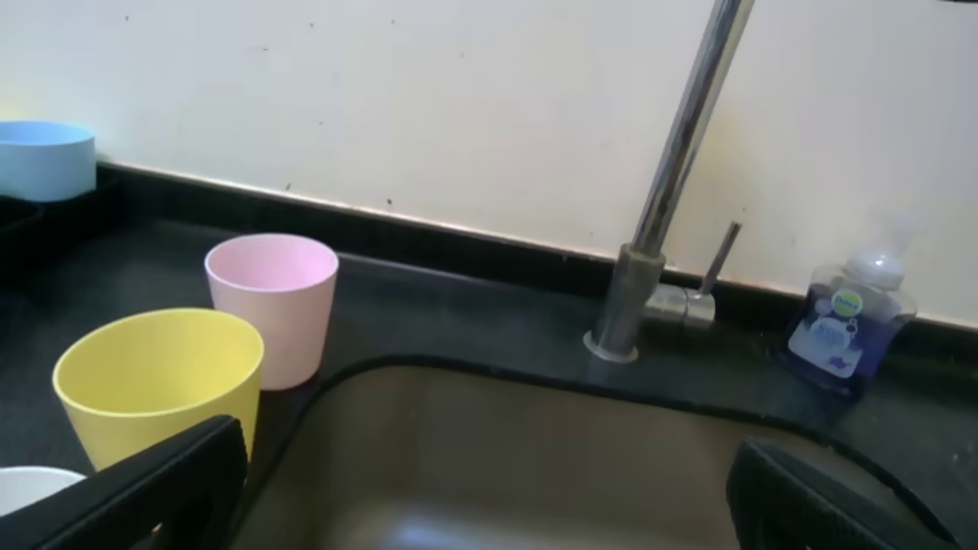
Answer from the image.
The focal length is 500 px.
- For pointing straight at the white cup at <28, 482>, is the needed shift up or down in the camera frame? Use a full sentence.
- To aim directly at the white cup at <28, 482>, the end effector must shift, in its own camera frame, down.
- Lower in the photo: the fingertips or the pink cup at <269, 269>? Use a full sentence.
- In the photo, the fingertips appear lower than the pink cup at <269, 269>.
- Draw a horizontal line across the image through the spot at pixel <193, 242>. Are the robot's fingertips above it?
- No.
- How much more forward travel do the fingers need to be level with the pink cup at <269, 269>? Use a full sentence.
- In the pointing direction, the distance still to close between the jaws and the pink cup at <269, 269> is 0.221 m.
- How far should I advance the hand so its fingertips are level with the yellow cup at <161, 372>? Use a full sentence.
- Moving straight along its axis, the tool tip reaches the level of the yellow cup at <161, 372> after 0.126 m.
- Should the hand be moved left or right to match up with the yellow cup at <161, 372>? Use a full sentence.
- Aligning the TCP with the yellow cup at <161, 372> requires a shift to the left.
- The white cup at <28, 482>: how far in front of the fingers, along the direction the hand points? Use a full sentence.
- To be level with the white cup at <28, 482>, the gripper must still advance 0.085 m.
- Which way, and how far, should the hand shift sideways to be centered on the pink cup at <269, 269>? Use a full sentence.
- The lateral move that lines the hand up with the pink cup at <269, 269> is 0.149 m left.
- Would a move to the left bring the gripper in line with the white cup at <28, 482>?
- yes
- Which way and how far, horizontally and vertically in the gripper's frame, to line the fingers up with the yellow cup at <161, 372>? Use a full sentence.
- To line the gripper up with the yellow cup at <161, 372> in its own frame, it should move 0.170 m left and 0.089 m down.
